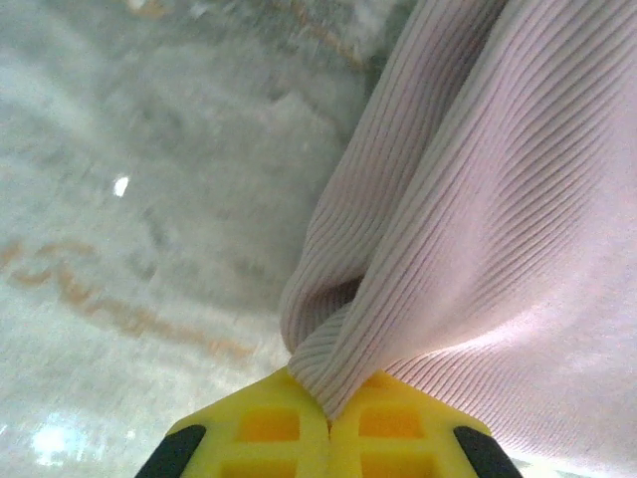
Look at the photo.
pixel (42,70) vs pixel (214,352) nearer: Pixel (42,70).
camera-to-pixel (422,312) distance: 7.7 cm.
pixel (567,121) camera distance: 7.2 cm.
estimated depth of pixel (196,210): 8.1 cm.
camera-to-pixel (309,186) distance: 8.1 cm.
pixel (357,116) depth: 7.3 cm.
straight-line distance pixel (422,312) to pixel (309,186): 3.4 cm.
